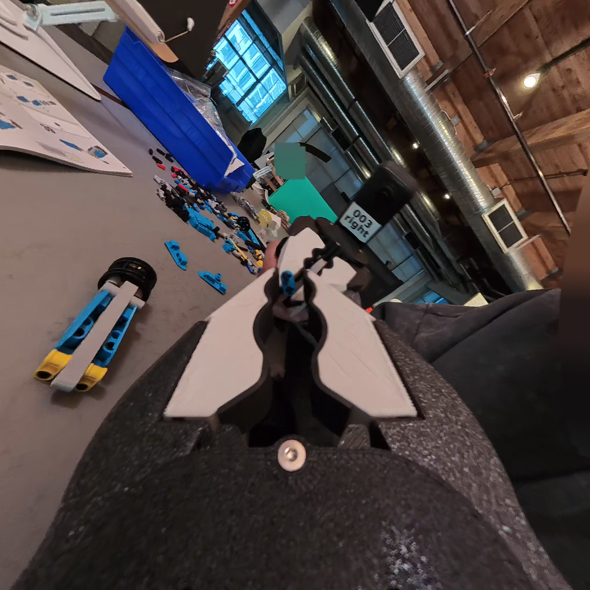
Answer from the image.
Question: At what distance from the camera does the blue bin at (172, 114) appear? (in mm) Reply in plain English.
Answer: I'd say 486 millimeters.

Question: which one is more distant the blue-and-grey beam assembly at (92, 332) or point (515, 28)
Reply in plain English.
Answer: Point (515, 28) is farther.

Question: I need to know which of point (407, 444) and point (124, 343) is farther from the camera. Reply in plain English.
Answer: My answer is point (124, 343).

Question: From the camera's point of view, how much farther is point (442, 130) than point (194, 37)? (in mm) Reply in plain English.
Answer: Just about 2640 millimeters.

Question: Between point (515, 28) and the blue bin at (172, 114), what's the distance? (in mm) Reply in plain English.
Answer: ~3704 millimeters

